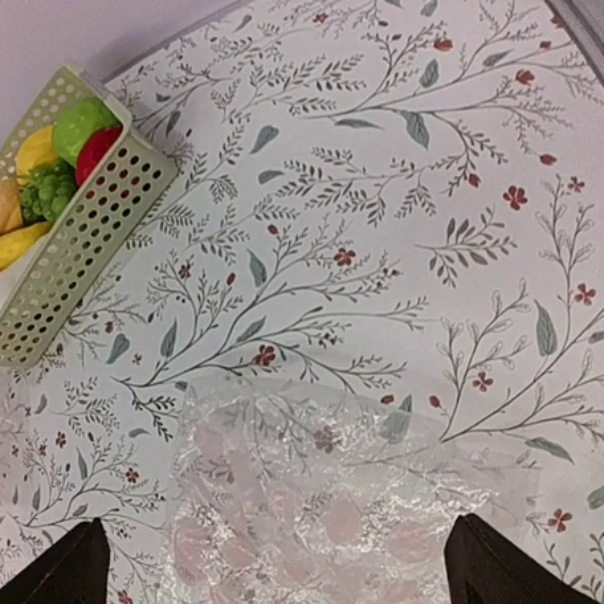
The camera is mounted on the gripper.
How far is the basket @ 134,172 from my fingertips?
13.4 in
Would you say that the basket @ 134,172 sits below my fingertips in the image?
no
